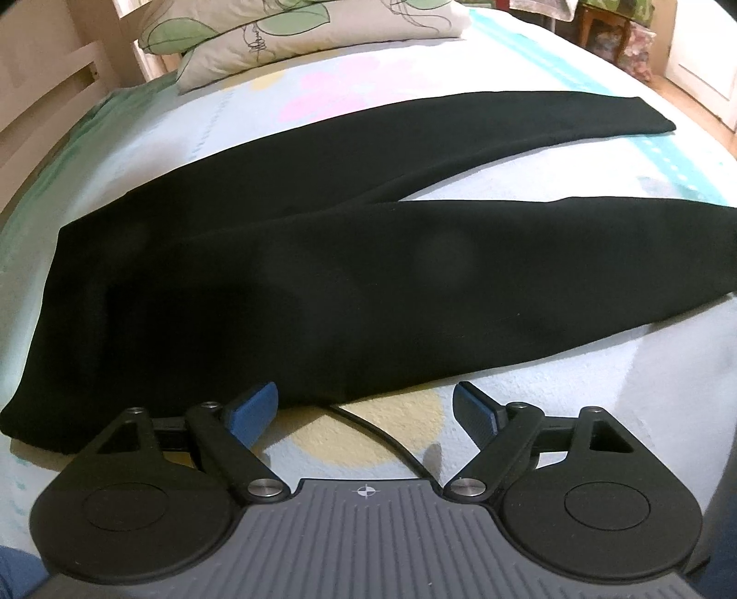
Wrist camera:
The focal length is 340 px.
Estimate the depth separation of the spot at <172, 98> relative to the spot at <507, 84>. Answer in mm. approx. 157 millimeters
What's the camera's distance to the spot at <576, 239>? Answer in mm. approx. 187 millimeters
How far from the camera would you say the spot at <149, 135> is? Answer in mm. approx. 435 millimeters
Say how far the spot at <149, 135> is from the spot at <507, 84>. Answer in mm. approx. 562 millimeters
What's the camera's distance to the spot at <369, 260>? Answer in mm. approx. 192 millimeters
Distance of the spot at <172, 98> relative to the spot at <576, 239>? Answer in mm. approx. 740 millimeters
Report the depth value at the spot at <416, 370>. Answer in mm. approx. 164 millimeters
